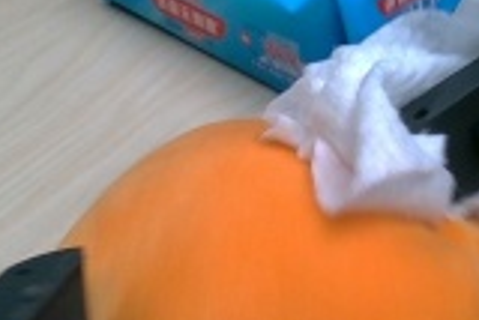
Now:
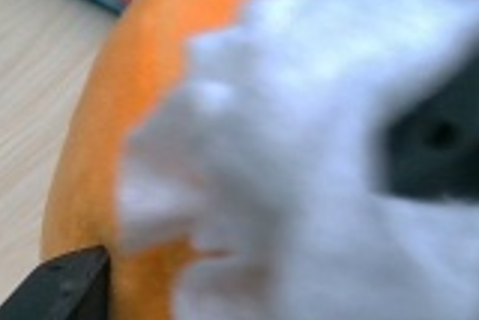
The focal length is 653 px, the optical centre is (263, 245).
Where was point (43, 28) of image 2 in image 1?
[90, 39]
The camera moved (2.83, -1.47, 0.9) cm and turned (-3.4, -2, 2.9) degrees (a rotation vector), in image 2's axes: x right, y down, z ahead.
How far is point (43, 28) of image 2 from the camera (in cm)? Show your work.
Same point in image 1: (90, 39)
Lens distortion: small
Corrected for the turn = (90, 39) rotated by (3.4, 2, -2.9) degrees = (100, 6)
Shift in x = 100 - 43 = 57 px
Pixels from centre = 100 - 263 = -163 px
Depth = (focal length * move right - pixels from centre * move ahead) / shift = (653 * 2.83 - (-163) * 0.9) / 57 = (1847.99 - (-146.7)) / 57 = 1994.69 / 57 = 35.0 cm
